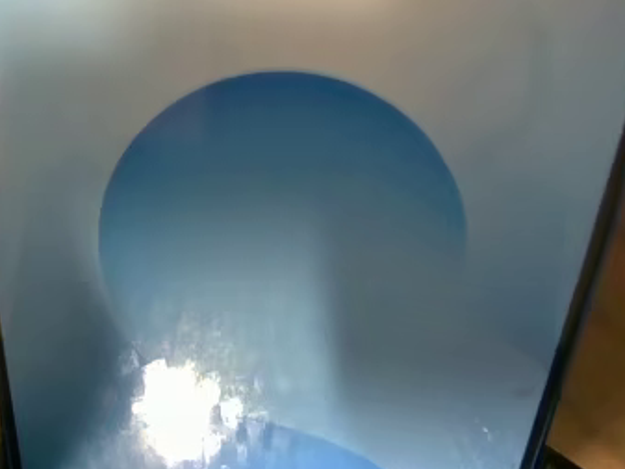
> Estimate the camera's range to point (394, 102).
About 73 millimetres
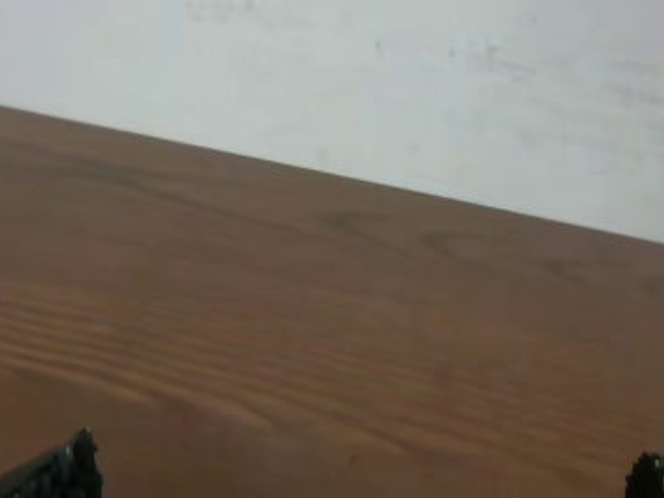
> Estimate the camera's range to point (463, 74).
About 560 millimetres
